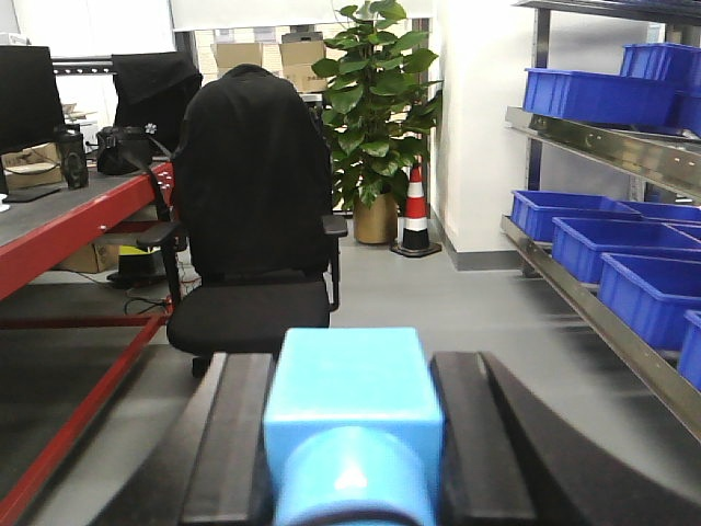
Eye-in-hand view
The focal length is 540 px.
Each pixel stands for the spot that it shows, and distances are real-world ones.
The Euclidean distance from pixel x=406, y=447 to pixel x=167, y=98 measures 2.53 metres.
When pixel x=59, y=233 and pixel x=289, y=139 are compared by camera distance, the farther is pixel x=289, y=139.
Checking pixel x=173, y=210 against pixel x=36, y=271, the farther from the camera turns out to be pixel x=173, y=210.
In this image, the depth of pixel x=406, y=447 is roughly 0.08 metres.
The range from the camera to pixel x=167, y=98 is 2.39 metres.
Pixel x=257, y=362 is at a depth of 0.11 metres.
